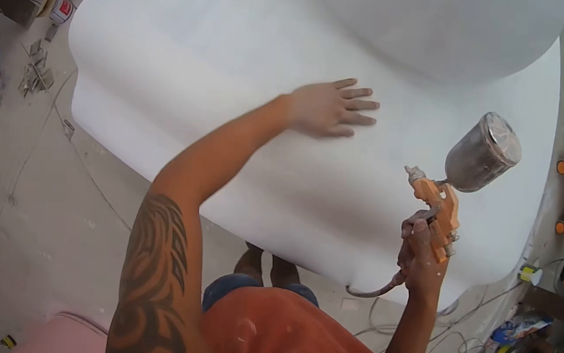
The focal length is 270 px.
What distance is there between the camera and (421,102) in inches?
20.18

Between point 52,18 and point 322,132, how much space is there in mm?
1917

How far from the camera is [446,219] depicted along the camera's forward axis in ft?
0.97

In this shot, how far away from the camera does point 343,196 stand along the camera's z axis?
22.74 inches

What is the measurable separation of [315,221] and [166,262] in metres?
0.45

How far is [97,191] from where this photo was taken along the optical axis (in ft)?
4.28

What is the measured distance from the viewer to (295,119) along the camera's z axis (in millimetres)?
467

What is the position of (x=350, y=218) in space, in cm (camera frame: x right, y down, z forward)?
(15.8, 10.1, 61.5)

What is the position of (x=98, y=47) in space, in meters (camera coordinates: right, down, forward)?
(-0.501, -0.321, 0.534)

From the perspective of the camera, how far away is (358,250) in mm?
685

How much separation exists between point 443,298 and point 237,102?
97.4 centimetres

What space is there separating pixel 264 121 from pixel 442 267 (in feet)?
1.17

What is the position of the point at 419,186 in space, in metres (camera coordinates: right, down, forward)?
(0.192, 0.020, 0.345)

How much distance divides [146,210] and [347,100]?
399 millimetres

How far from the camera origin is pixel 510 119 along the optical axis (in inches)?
19.60

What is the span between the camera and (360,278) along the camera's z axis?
0.77 meters

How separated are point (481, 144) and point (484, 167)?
0.03 m

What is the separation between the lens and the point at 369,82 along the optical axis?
1.700 feet
